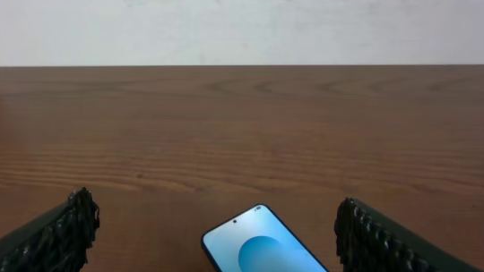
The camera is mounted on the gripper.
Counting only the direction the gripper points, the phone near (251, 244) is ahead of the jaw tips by 0.105 metres.
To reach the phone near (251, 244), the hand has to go right.
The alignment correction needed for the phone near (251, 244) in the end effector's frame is 0.031 metres right and 0.144 metres down.
